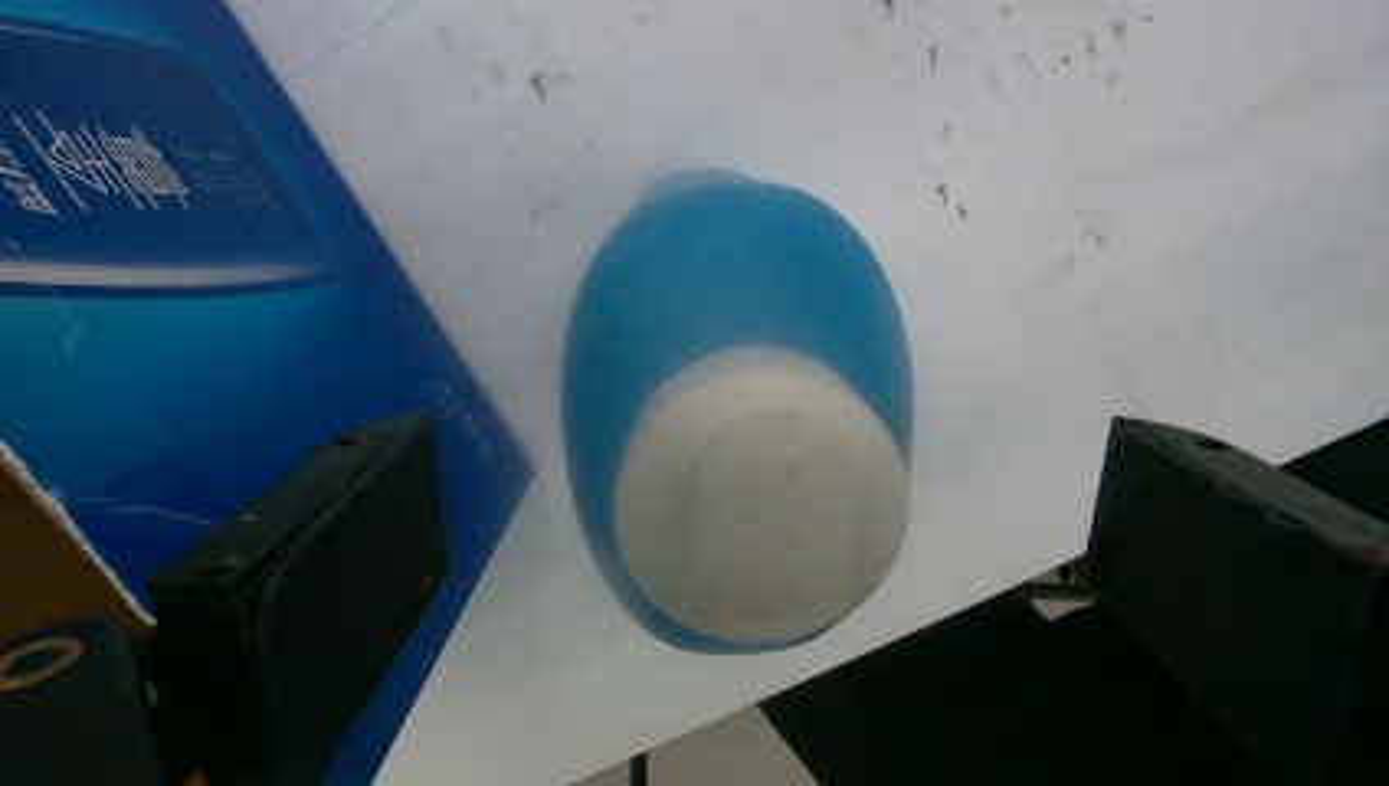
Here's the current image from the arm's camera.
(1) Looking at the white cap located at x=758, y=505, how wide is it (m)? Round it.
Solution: 0.03 m
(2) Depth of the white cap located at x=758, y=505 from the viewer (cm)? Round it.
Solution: 7 cm
